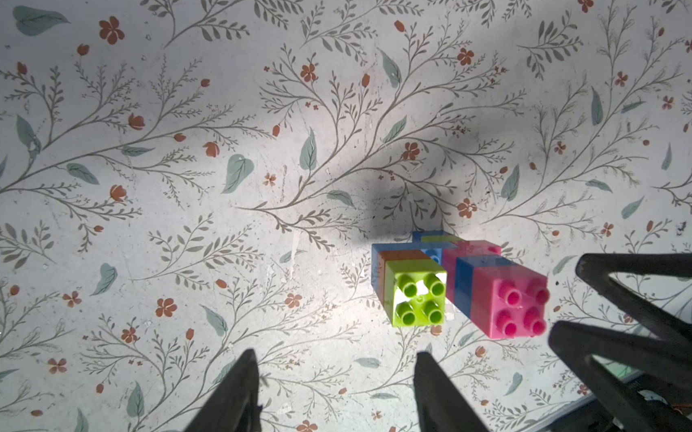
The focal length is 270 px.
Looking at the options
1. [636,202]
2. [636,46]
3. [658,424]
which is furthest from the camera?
[636,202]

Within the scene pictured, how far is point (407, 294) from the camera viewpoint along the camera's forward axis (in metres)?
0.152

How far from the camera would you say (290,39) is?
0.702 ft

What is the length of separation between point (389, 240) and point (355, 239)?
3.2 centimetres

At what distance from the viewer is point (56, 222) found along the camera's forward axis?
0.675ft

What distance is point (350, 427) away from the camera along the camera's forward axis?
0.273m

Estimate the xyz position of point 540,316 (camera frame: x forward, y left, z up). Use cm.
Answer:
(14.5, -10.3, -5.0)

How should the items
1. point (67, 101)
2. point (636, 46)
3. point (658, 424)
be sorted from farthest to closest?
point (636, 46) → point (67, 101) → point (658, 424)

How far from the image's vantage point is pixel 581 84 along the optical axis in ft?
0.855

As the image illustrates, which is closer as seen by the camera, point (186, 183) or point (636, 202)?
point (186, 183)

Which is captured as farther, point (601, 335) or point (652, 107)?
point (652, 107)

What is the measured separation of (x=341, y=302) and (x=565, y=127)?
0.268 meters

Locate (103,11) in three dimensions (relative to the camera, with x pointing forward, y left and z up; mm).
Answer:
(191, 173, 137)

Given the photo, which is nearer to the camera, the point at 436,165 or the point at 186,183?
the point at 186,183

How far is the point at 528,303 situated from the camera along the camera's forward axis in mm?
144

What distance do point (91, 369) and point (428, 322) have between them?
0.273m

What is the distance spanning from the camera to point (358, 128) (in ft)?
0.763

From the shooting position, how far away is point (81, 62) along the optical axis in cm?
19.4

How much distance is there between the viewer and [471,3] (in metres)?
0.233

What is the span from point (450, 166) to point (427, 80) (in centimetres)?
7.4

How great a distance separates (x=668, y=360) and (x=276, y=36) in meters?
0.273

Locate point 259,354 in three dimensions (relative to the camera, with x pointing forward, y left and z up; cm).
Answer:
(24.7, 7.7, -11.6)

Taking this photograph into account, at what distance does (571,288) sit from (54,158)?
48.0 centimetres
